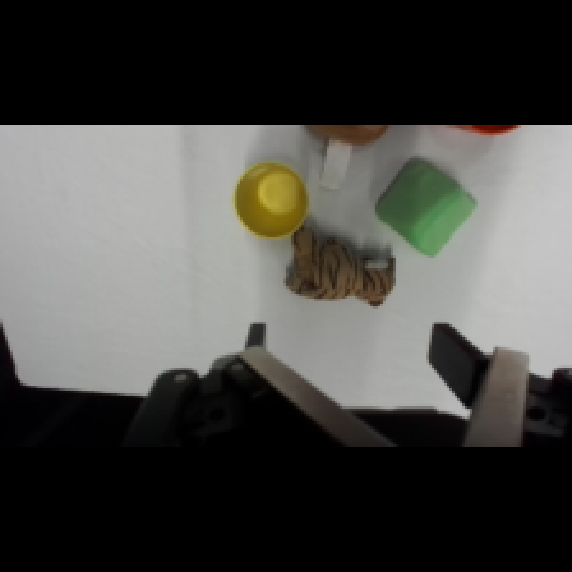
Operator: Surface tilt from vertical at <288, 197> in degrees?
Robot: 84
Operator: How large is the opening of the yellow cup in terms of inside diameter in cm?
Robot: 7.3
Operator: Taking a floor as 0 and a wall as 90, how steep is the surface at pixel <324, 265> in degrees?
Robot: 43
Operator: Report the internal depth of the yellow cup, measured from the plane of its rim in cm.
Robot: 7.0
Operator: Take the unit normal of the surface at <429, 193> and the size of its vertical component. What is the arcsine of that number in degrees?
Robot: 54
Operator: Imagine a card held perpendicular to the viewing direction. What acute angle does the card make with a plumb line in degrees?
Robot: 68
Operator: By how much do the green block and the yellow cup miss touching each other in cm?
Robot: 8.3
